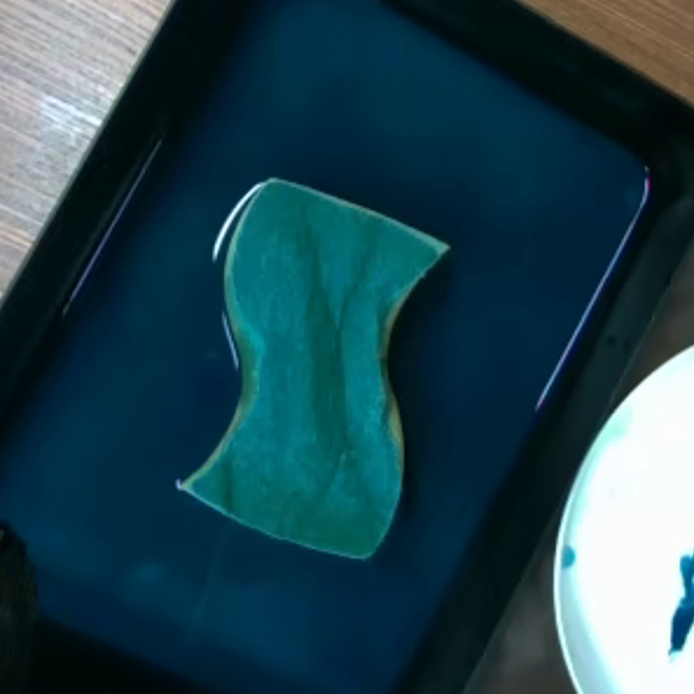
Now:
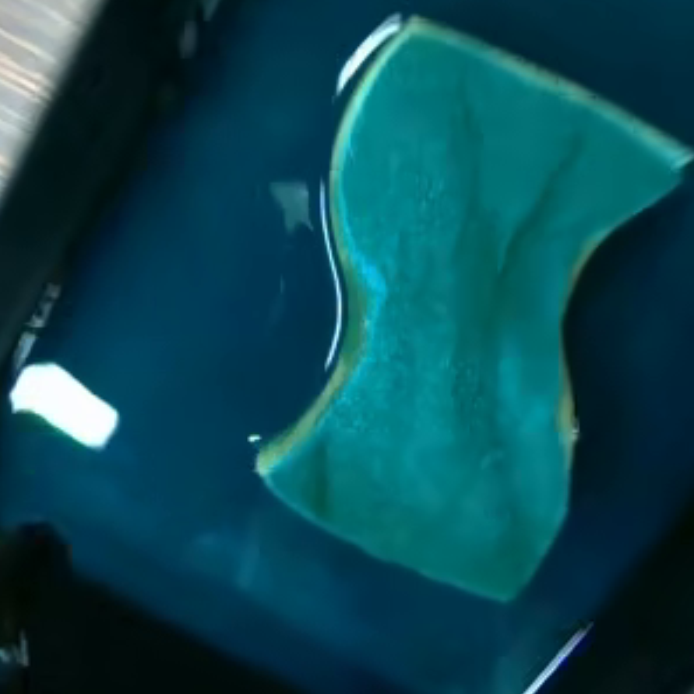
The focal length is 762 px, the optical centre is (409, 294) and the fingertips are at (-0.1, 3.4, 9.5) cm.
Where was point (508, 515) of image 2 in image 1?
[362, 495]
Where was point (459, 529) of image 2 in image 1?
[328, 508]
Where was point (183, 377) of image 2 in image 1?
[124, 437]
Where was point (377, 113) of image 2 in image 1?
[251, 230]
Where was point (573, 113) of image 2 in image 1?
[370, 223]
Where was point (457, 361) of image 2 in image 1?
[315, 384]
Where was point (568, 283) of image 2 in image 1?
[384, 329]
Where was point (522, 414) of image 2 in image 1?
[362, 420]
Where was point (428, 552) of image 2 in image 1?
[308, 529]
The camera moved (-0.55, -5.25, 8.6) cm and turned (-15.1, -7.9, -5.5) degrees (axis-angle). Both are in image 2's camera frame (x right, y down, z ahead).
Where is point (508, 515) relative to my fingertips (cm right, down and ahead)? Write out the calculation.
In image 1: (362, 495)
Lens distortion: small
Corrected for the turn = (362, 495) rotated by (15.1, 7.9, 5.5) degrees = (459, 289)
Shift in y = 289 - 515 = -226 px
Pixels from centre = 289 - 294 = -5 px
Depth = (focal length * move down - pixels from centre * move ahead) / shift = (762 * (-5.25) - (-5) * 8.6) / (-226) = (-4000.5 - (-43)) / (-226) = -3957.5 / (-226) = 17.5 cm
Right of the camera = (x - centre x) * depth / focal length = (508 - 409) * 17.5 / 762 = 2.3 cm
Down from the camera = (y - centre y) * depth / focal length = (515 - 294) * 17.5 / 762 = 5.1 cm
Offset = (right, down, depth) - fingertips = (2.3, 5.1, 17.5) - (-0.1, 3.4, 9.5) = (2.4, 1.7, 8.0) cm
Would the fingertips close on that exact spot? no
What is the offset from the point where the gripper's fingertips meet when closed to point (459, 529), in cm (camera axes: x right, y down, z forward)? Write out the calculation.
In image 1: (328, 508)
Lens distortion: small
Corrected for the turn = (328, 508) rotated by (15.1, 7.9, 5.5) degrees = (425, 298)
Shift in y = 298 - 529 = -231 px
Pixels from centre = 298 - 294 = 4 px
Depth = (focal length * move down - pixels from centre * move ahead) / shift = (762 * (-5.25) - 4 * 8.6) / (-231) = (-4000.5 - 34.4) / (-231) = -4034.9 / (-231) = 17.5 cm
Right of the camera = (x - centre x) * depth / focal length = (459 - 409) * 17.5 / 762 = 1.1 cm
Down from the camera = (y - centre y) * depth / focal length = (529 - 294) * 17.5 / 762 = 5.4 cm
Offset = (right, down, depth) - fingertips = (1.1, 5.4, 17.5) - (-0.1, 3.4, 9.5) = (1.2, 2.0, 8.0) cm
Would the fingertips close on that exact spot? no
